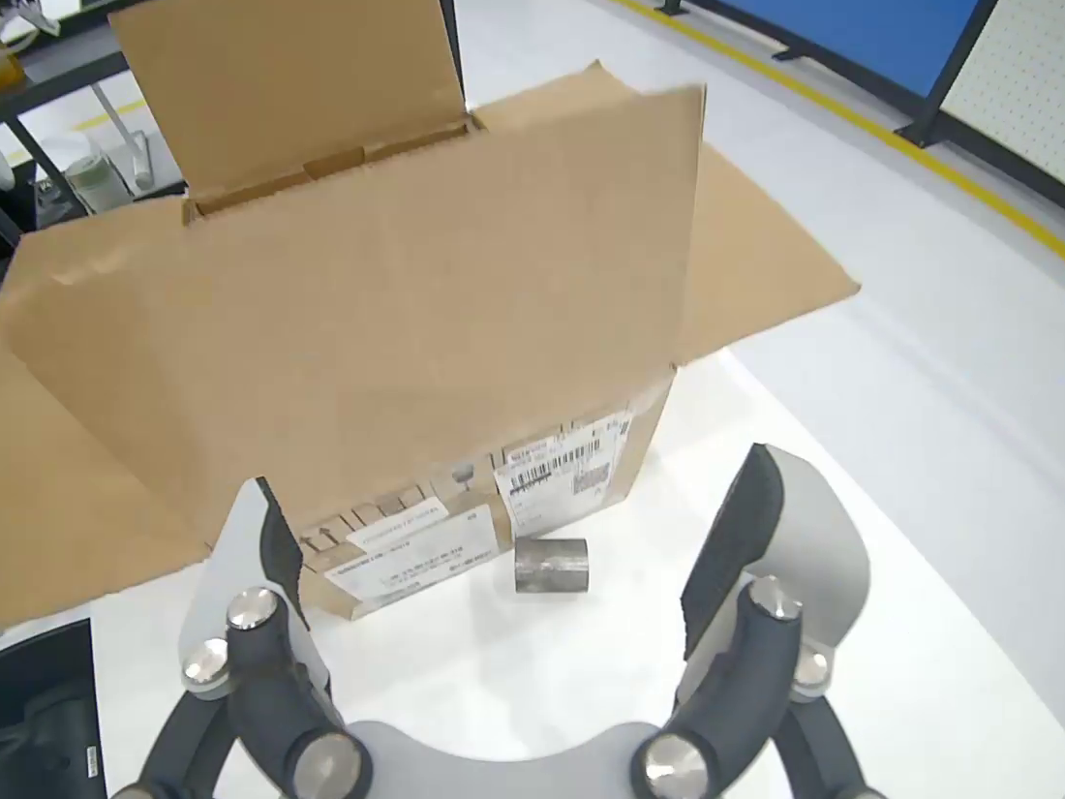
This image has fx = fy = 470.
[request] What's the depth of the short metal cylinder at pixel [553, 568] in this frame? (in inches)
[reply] roughly 12.2 inches
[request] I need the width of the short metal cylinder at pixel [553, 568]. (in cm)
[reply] roughly 4.9 centimetres
